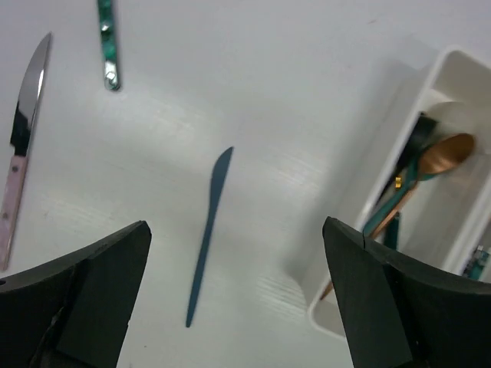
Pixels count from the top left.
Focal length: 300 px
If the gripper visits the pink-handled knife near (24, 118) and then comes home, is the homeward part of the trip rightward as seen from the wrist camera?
Yes.

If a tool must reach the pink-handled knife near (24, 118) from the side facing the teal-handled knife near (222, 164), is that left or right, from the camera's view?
Right.

